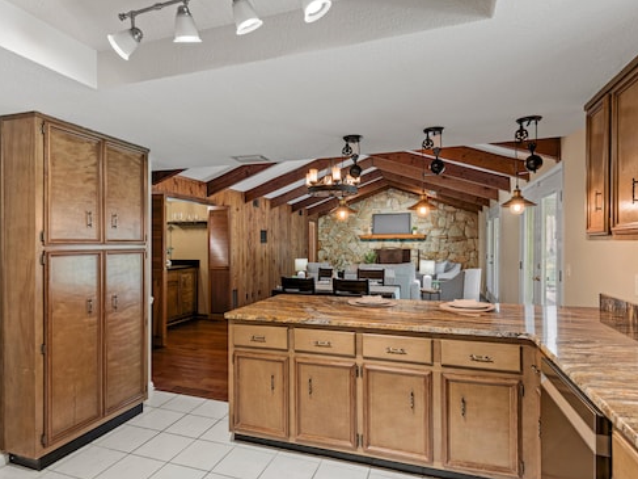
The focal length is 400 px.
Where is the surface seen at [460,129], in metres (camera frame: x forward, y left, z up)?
(2.89, -1.00, 0.77)

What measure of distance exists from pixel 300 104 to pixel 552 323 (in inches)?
74.4

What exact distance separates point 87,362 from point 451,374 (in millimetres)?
2403

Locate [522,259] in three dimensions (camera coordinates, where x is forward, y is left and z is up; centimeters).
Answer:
(564, -279, -28)

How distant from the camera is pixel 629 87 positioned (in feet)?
6.10

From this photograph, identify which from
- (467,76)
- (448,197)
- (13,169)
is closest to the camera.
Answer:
(467,76)

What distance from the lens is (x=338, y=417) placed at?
2.52 metres

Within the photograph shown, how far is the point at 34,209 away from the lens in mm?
2393

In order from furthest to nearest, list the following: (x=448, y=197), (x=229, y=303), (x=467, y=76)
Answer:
(x=448, y=197) > (x=229, y=303) > (x=467, y=76)

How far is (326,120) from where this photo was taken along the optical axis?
8.66 ft

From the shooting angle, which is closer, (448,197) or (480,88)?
(480,88)

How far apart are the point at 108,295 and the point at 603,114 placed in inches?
131

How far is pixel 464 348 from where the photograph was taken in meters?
2.26

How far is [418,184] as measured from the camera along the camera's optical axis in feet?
31.7

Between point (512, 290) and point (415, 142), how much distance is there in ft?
13.8

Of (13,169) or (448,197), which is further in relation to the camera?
(448,197)

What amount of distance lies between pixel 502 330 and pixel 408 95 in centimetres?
137

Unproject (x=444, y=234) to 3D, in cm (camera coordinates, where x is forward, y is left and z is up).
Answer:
(1114, -343, 14)

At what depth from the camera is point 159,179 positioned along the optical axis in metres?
4.92

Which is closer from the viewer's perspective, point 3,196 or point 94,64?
point 94,64

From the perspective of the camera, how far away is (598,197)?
2.29m

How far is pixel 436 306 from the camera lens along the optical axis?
2939 mm

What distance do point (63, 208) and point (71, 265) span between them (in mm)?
381
